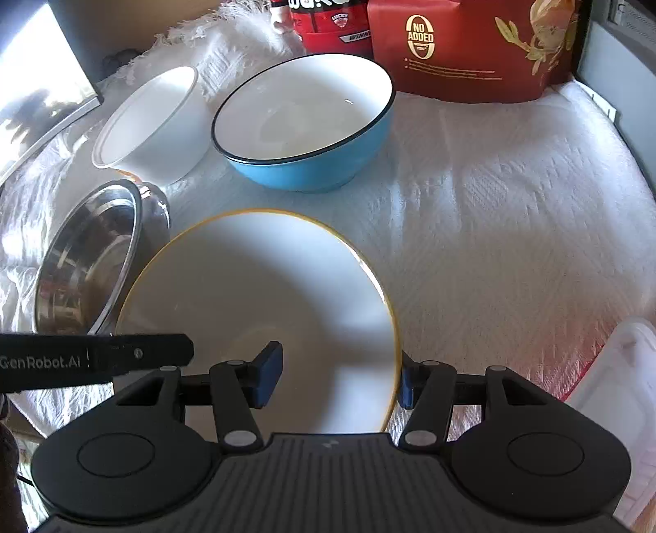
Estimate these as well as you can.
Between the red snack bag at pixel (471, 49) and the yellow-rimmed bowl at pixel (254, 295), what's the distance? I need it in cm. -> Measured in 3D, the distance from the red snack bag at pixel (471, 49) to the yellow-rimmed bowl at pixel (254, 295) is 26.9 cm.
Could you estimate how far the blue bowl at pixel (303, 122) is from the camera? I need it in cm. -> The blue bowl at pixel (303, 122) has a depth from the camera of 25.1 cm.
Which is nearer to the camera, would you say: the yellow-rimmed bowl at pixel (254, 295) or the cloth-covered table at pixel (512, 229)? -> Between the yellow-rimmed bowl at pixel (254, 295) and the cloth-covered table at pixel (512, 229), the one that comes first in depth is the yellow-rimmed bowl.
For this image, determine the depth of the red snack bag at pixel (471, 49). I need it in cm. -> Relative to the camera, the red snack bag at pixel (471, 49) sits at a depth of 19.2 cm.
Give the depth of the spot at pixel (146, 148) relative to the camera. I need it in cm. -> The camera is separated from the spot at pixel (146, 148) by 22.5 cm.
